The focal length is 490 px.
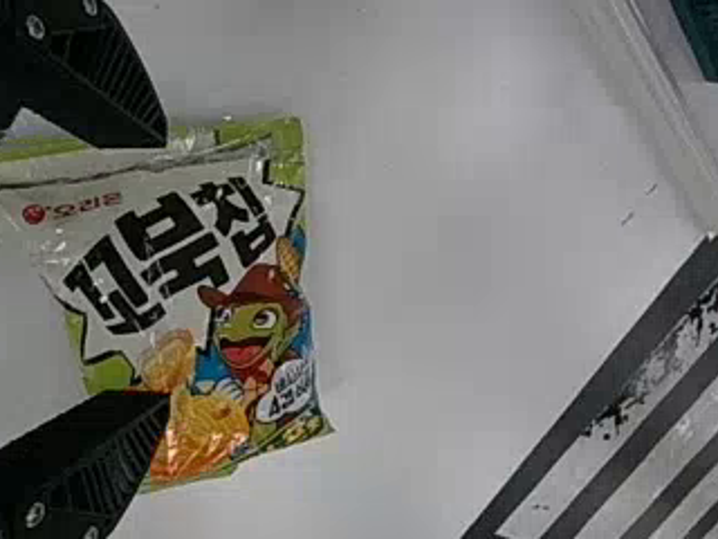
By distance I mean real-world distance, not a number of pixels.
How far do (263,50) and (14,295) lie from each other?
0.203 metres

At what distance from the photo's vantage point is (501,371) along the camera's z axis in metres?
0.505

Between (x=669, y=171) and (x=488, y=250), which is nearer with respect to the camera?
(x=488, y=250)

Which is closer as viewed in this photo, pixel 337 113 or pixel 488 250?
pixel 337 113

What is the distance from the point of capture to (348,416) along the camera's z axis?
43.3cm

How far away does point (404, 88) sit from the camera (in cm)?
33.4

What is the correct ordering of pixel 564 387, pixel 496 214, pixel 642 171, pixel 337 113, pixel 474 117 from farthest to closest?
pixel 564 387 → pixel 642 171 → pixel 496 214 → pixel 474 117 → pixel 337 113

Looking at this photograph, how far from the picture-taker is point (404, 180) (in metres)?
0.362

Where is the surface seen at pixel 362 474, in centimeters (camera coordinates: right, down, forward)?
(0.3, 20.0, 47.4)

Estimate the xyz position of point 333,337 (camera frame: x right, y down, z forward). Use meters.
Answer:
(-0.021, 0.055, 0.389)

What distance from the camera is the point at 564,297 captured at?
50.3 cm

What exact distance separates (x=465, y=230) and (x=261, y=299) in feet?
0.644

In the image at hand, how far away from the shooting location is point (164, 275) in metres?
0.258

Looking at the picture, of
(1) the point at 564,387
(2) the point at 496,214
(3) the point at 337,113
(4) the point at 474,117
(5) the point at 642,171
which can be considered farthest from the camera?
(1) the point at 564,387

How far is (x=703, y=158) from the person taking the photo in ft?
1.516

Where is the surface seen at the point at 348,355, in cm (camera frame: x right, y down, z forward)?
(-0.9, 7.2, 40.4)

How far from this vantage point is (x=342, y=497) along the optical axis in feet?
1.553

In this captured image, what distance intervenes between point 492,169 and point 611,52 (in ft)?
0.427

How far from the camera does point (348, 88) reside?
0.317 meters

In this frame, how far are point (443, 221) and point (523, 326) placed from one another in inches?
6.68

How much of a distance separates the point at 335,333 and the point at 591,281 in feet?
0.952

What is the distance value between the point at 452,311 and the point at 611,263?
20.0 centimetres
